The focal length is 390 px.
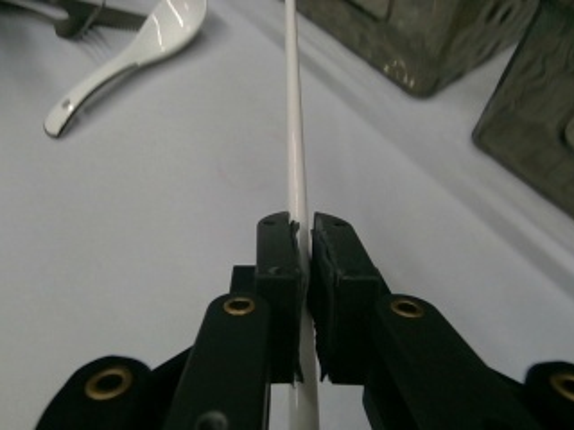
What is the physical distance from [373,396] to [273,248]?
33 mm

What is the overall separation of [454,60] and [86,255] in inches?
8.44

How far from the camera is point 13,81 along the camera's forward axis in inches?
10.06

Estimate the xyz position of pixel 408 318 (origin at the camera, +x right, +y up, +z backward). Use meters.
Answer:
(0.020, -0.017, -0.065)

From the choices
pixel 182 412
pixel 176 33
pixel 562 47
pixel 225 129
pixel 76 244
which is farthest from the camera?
pixel 176 33

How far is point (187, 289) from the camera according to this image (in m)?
0.175

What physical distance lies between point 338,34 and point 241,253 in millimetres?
157

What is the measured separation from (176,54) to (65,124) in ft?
0.285

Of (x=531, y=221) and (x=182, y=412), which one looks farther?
(x=531, y=221)

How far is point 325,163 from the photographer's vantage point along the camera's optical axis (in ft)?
0.676

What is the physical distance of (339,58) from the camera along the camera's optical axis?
246 millimetres

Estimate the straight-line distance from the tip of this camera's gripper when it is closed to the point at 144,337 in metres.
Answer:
0.094

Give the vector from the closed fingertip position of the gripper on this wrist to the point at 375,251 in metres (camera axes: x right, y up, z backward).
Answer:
(0.039, -0.010, -0.067)

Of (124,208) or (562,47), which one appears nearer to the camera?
(562,47)

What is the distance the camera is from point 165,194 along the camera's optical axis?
20.2 cm

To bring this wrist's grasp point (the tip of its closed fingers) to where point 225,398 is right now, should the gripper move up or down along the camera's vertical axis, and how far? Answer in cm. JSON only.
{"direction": "down", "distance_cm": 1.6}

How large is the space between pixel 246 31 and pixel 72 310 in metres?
0.207

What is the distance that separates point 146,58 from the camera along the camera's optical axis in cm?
25.0

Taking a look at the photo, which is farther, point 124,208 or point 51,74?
point 51,74

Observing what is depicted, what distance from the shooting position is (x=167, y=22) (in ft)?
0.851

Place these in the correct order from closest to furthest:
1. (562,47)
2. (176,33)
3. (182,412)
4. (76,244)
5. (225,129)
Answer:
(182,412) < (562,47) < (76,244) < (225,129) < (176,33)

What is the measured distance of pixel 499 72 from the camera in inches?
9.13

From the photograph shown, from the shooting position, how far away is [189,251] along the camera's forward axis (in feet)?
0.606

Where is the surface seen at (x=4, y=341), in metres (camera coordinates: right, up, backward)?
(-0.128, -0.057, -0.167)

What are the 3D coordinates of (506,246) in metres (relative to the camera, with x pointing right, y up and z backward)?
(0.096, -0.014, -0.177)

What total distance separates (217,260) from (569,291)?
0.487 ft

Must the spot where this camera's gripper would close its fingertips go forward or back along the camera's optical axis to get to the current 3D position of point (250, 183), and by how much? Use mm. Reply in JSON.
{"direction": "forward", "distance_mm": 90}
